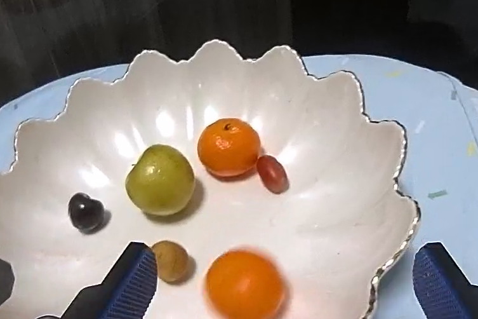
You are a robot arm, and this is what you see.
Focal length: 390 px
Wider than 20 millimeters? I mean the green fruit at (159, 180).
=> yes
Checking: how far is the green fruit at (159, 180) from my camera right now?
=> about 243 millimeters
Estimate depth: the dark cherry.
=> about 250 millimeters
how far is the white scalloped plate at (343, 107) from the small red tomato at (271, 175) in real life
=> about 69 millimeters
Give the depth of the small brown fruit at (171, 260) relative to the camera.
=> about 221 millimeters
